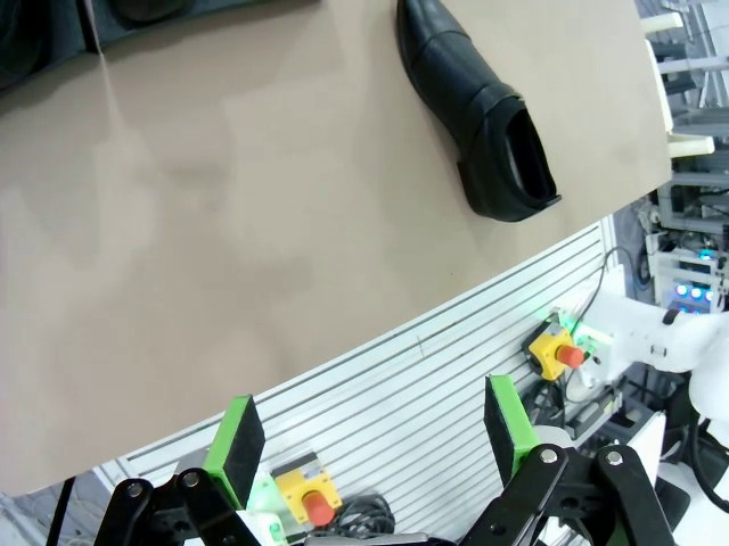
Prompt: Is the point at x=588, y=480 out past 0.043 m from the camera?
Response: Yes

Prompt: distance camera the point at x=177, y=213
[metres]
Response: 0.334 m

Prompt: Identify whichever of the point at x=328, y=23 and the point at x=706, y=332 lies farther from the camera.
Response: The point at x=706, y=332

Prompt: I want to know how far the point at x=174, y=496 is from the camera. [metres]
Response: 0.095 m

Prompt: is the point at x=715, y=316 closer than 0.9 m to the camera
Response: Yes

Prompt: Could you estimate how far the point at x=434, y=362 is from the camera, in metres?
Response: 0.652 m

